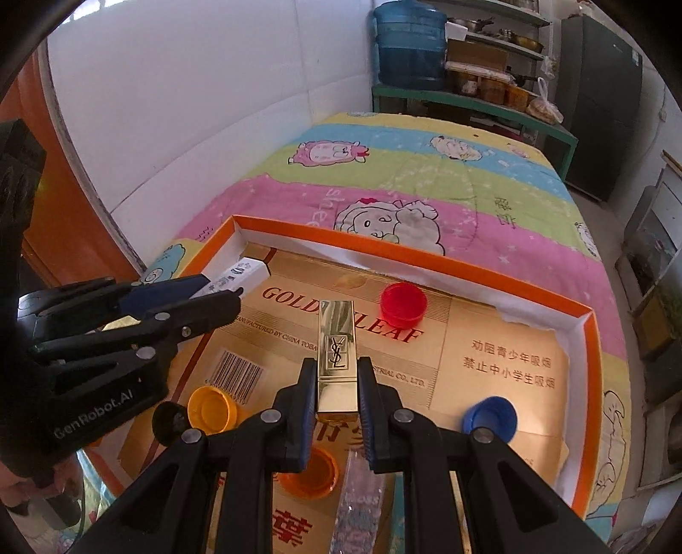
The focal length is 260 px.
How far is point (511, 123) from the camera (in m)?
1.206
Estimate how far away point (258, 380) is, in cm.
14.6
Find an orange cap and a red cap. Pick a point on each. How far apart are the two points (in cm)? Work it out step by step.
Orange cap: at (212, 408), depth ≈ 13.1 cm
Red cap: at (403, 302), depth ≈ 16.6 cm
Offset in the image plane ≈ 13.2 cm
Depth offset = 16.6 − 13.1 = 3.5 cm
Total distance = √(offset in the image plane² + depth offset²) = √(13.2² + 3.5²) = 13.7 cm
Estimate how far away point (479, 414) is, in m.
0.117
